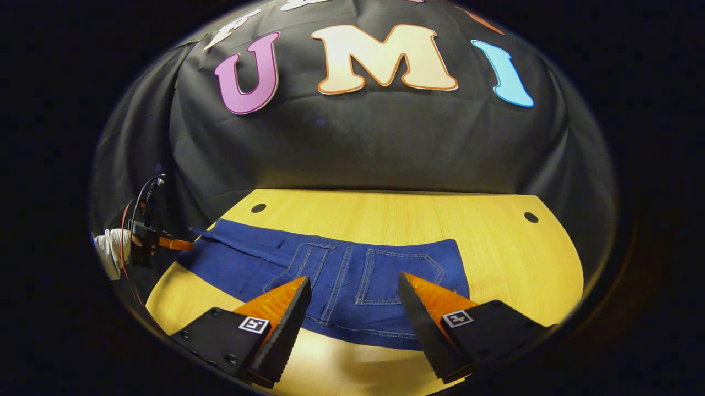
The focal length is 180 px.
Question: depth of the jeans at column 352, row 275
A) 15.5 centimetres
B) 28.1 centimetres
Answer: B

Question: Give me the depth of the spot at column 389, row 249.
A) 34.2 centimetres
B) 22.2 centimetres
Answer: A

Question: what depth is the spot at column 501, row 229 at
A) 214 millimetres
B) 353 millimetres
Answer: B

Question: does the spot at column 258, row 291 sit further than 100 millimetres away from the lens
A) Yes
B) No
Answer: A

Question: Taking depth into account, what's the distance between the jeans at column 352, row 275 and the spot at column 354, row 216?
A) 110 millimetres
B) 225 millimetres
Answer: B

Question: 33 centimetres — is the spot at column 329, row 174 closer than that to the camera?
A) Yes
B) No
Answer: B

